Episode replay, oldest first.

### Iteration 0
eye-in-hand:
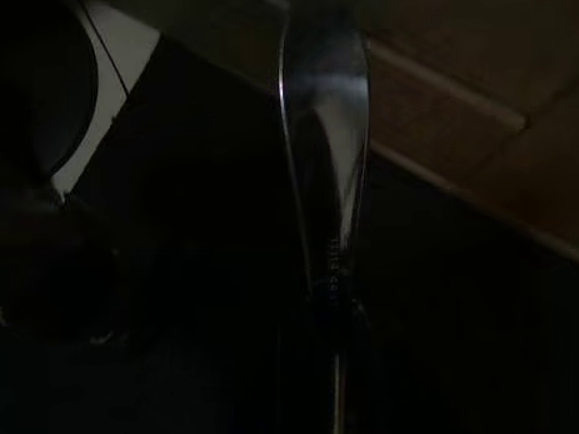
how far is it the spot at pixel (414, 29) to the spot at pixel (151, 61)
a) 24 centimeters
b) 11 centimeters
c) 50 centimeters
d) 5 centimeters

c) 50 centimeters

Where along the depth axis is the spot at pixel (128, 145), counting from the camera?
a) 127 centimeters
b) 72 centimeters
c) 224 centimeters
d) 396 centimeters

b) 72 centimeters


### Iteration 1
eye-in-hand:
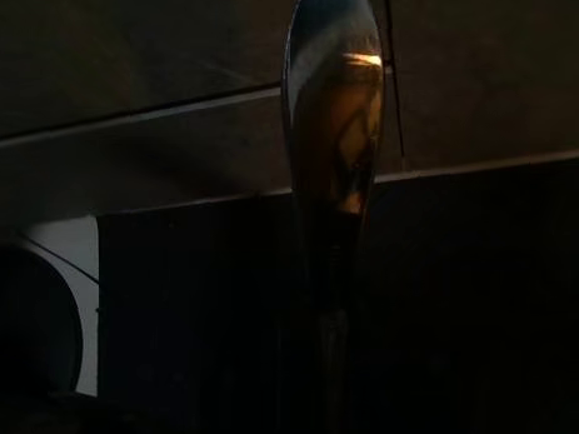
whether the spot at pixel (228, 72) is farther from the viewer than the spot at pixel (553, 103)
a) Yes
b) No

b) No

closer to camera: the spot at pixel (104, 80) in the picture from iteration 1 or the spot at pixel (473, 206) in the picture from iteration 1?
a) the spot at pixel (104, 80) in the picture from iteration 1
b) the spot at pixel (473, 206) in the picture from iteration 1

a) the spot at pixel (104, 80) in the picture from iteration 1

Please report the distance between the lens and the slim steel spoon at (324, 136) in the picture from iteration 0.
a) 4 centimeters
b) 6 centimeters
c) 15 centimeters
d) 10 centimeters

d) 10 centimeters


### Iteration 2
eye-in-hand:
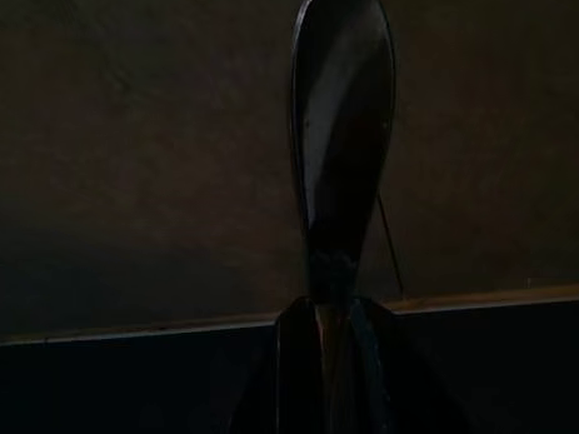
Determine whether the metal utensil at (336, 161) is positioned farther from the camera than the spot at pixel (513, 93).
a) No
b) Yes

a) No

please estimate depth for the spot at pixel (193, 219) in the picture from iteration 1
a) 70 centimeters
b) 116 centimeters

a) 70 centimeters

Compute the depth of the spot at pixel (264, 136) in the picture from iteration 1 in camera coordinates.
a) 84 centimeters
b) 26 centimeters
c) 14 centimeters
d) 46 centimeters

d) 46 centimeters


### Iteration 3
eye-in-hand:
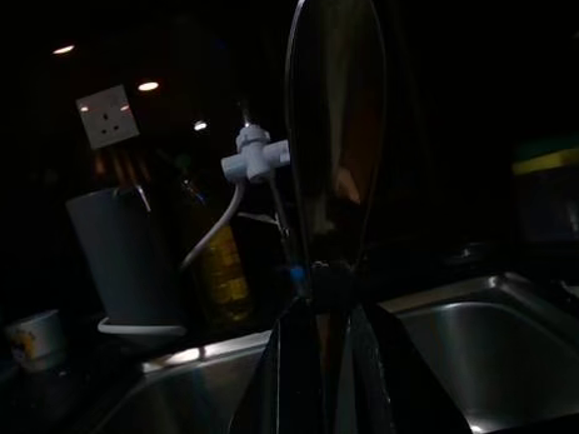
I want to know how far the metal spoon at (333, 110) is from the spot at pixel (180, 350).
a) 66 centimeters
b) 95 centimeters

a) 66 centimeters


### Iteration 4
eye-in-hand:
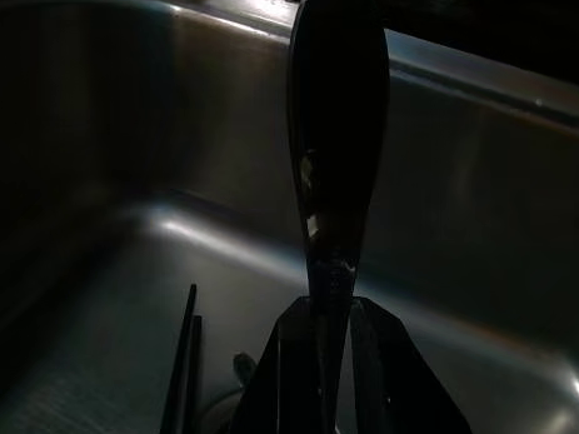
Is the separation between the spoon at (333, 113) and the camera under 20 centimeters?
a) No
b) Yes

b) Yes

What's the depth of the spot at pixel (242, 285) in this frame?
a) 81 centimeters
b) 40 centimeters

b) 40 centimeters

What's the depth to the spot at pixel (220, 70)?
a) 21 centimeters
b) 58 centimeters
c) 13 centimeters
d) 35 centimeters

d) 35 centimeters

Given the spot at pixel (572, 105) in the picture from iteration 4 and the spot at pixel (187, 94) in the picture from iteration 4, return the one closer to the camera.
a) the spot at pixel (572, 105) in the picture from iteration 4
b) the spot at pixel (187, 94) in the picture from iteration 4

a) the spot at pixel (572, 105) in the picture from iteration 4

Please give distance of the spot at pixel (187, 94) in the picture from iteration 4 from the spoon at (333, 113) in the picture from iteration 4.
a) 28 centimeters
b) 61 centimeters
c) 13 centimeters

a) 28 centimeters

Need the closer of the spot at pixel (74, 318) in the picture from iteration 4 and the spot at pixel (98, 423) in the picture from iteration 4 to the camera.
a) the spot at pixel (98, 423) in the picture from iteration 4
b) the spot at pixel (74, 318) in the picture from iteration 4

a) the spot at pixel (98, 423) in the picture from iteration 4

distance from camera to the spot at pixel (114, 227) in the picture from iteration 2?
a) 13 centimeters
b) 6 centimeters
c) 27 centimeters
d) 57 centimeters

d) 57 centimeters

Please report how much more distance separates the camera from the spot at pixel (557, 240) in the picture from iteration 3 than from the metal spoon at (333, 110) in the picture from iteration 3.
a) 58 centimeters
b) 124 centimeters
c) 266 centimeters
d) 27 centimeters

a) 58 centimeters

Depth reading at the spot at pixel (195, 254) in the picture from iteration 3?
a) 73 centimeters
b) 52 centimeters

a) 73 centimeters

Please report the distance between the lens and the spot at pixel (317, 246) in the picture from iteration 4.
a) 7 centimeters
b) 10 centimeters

b) 10 centimeters

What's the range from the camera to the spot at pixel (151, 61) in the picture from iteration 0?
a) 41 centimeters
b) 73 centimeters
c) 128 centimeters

b) 73 centimeters

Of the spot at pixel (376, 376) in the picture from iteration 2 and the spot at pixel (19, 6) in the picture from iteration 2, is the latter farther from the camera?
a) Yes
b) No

a) Yes

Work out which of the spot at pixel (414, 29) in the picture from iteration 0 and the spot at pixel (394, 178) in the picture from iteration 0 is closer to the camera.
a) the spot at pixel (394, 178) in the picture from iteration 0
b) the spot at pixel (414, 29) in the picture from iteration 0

b) the spot at pixel (414, 29) in the picture from iteration 0

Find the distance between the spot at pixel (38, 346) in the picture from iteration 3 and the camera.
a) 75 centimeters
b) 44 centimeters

a) 75 centimeters

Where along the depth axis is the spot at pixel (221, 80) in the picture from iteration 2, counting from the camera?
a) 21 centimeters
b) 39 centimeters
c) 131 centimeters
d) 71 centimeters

b) 39 centimeters

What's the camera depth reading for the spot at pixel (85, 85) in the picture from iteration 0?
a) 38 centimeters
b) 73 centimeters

b) 73 centimeters

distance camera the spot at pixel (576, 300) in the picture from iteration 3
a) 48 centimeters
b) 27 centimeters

a) 48 centimeters

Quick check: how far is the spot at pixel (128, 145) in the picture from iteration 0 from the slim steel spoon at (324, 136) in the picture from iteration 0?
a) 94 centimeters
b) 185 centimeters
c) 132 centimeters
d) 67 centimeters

d) 67 centimeters

